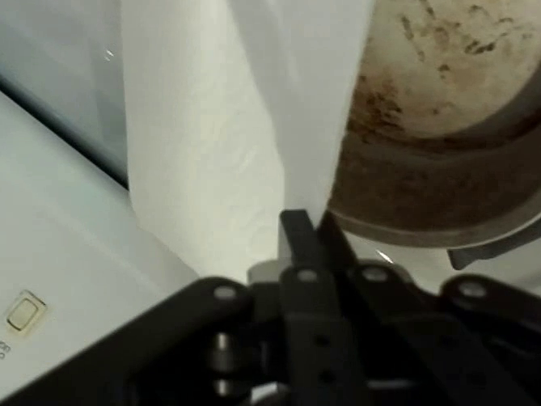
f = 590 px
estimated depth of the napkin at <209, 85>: 18.0 cm
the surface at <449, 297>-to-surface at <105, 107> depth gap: 25.1 cm
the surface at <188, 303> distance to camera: 11.6 cm
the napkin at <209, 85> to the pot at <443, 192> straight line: 14.3 cm
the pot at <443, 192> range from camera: 28.0 cm
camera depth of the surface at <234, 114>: 18.2 cm
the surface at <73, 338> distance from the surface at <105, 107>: 14.9 cm
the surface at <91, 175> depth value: 33.6 cm
